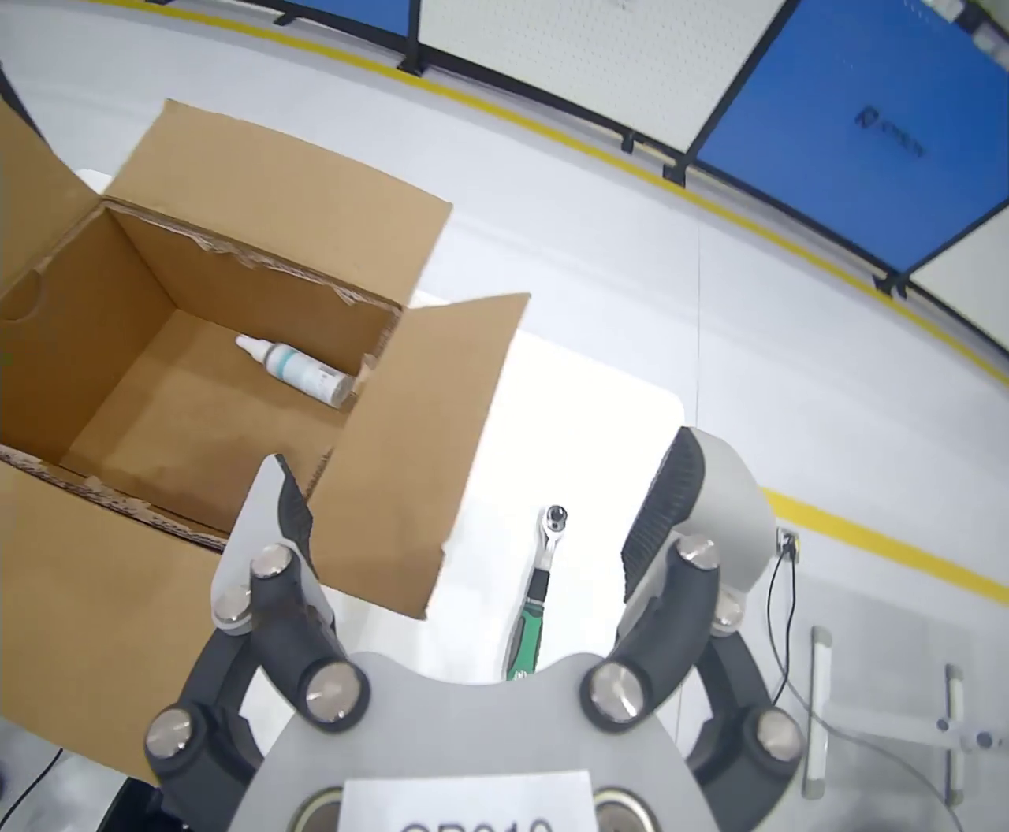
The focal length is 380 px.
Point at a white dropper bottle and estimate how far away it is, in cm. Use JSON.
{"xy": [285, 362], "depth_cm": 41.2}
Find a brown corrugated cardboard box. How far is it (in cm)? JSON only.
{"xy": [138, 425], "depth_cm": 38.8}
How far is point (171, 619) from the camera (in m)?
0.215
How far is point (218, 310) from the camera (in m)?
0.423
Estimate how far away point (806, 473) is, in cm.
140.1
